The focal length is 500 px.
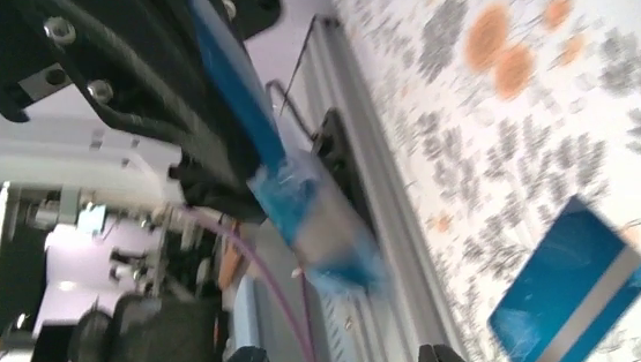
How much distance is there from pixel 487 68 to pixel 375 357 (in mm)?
219

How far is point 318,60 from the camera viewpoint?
2.093ft

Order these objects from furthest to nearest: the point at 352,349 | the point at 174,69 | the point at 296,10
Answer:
the point at 296,10 → the point at 352,349 → the point at 174,69

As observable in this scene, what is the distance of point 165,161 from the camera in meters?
0.397

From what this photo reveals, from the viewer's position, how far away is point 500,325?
0.250m

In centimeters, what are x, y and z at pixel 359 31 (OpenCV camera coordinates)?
(4.2, -15.7, 52.5)

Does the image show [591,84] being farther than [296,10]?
No

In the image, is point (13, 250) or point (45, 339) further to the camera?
point (45, 339)

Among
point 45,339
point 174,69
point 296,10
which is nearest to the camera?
point 174,69

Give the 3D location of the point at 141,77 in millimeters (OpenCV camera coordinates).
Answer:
(-37, -21, 104)

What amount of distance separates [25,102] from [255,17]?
78 mm

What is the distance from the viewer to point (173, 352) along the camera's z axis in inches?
82.12

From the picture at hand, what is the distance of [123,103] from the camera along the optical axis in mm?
140

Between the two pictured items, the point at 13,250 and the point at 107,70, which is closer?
the point at 107,70

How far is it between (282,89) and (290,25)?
101 millimetres

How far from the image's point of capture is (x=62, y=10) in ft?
0.347

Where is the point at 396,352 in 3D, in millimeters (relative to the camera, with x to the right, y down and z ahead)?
(53, 119, 339)

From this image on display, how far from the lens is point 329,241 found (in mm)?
108

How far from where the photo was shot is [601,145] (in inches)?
8.31

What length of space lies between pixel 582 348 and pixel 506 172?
100mm

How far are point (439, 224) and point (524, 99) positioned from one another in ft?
0.323

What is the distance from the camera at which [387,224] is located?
1.270 ft

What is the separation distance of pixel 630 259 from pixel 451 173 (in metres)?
0.139
